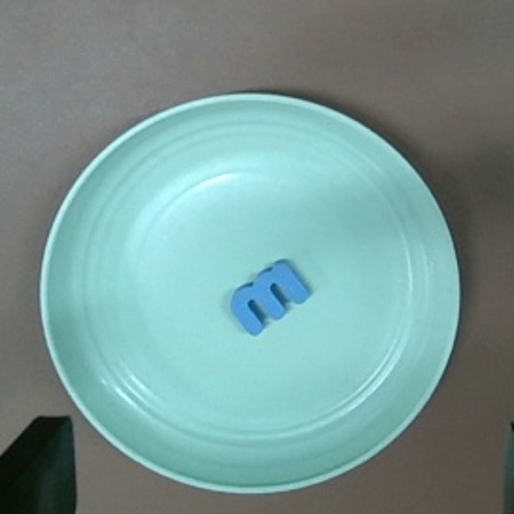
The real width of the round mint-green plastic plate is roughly 19.8 cm.
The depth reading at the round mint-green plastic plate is 35.9 cm.
